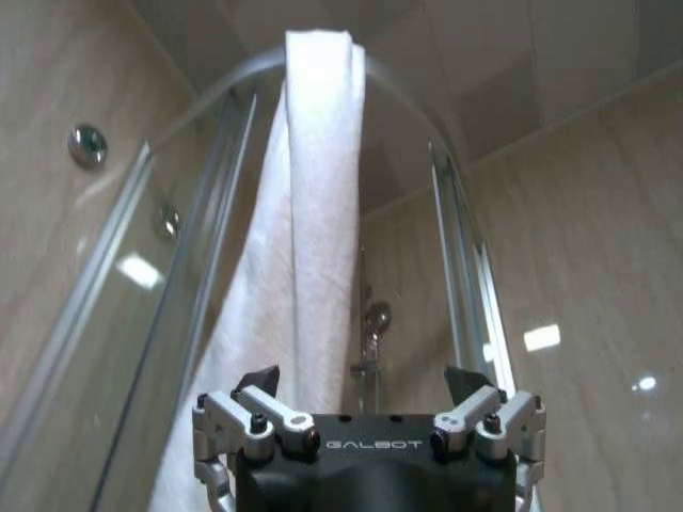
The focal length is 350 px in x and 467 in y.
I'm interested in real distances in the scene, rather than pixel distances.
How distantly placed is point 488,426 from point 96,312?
97.7 centimetres

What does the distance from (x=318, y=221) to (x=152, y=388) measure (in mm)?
333

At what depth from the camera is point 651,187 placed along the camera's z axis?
1.063 metres

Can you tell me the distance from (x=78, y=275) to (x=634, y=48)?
1781 mm

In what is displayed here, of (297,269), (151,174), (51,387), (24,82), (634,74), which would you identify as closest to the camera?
(297,269)

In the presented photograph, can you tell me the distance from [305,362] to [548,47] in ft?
4.152

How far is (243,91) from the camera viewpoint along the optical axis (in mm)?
942

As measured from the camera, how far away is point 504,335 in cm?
107.3

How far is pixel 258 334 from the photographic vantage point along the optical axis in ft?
1.386

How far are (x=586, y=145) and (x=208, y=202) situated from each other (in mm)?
1285

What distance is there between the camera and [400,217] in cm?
162.7

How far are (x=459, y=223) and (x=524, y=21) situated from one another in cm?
66.9

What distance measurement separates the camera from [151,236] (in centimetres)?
102.2

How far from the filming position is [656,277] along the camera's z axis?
0.954 meters

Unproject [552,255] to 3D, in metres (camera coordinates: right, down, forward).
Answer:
(0.680, -0.018, 1.139)

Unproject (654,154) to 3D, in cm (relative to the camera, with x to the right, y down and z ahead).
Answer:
(98.6, -25.9, 110.4)

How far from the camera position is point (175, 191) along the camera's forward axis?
43.80 inches

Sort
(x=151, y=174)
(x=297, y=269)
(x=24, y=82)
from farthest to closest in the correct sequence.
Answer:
(x=151, y=174)
(x=24, y=82)
(x=297, y=269)

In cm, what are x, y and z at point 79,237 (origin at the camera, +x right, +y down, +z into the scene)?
(-68.2, -4.9, 88.9)

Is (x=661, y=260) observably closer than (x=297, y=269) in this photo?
No

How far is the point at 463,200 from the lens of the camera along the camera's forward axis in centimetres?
96.8

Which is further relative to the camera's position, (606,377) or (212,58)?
(212,58)

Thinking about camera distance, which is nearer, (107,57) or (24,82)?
(24,82)
